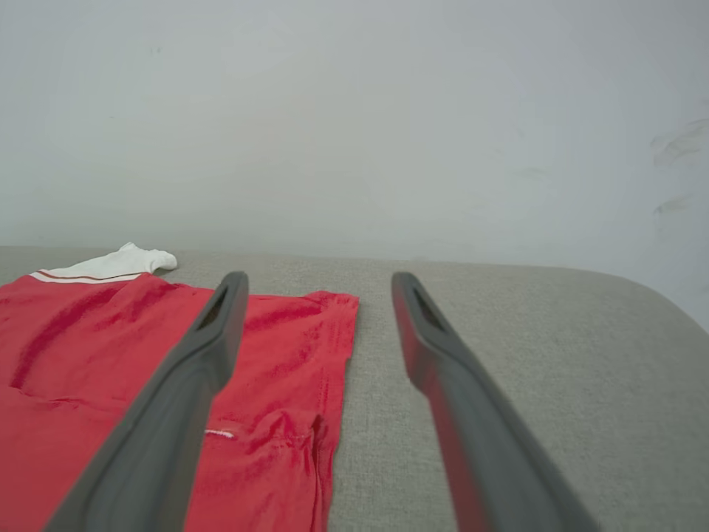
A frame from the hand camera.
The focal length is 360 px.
the garment @ (64, 355) range from camera = 28.3 centimeters
more distant: the surface at (1, 181) or the surface at (643, 409) = the surface at (1, 181)
the surface at (59, 187)-the surface at (413, 321) closer to camera = the surface at (413, 321)
